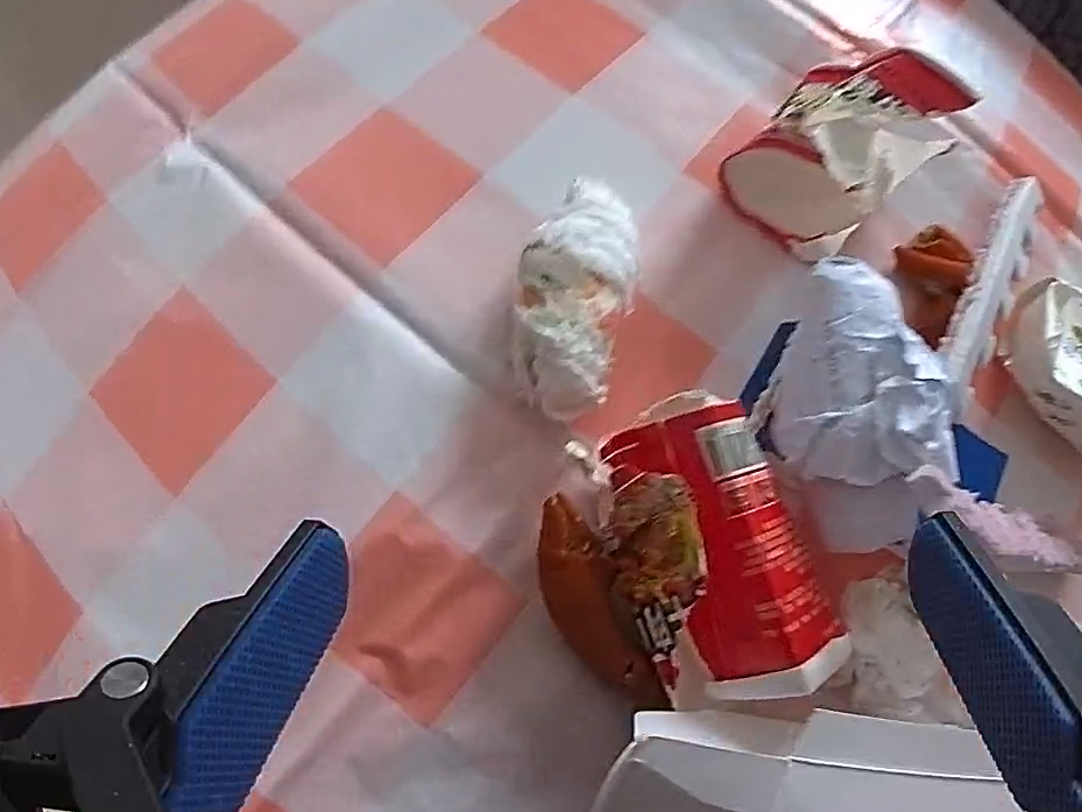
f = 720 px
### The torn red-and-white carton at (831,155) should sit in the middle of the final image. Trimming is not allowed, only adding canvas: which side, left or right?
right

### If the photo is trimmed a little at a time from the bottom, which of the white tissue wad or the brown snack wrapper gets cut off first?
the brown snack wrapper

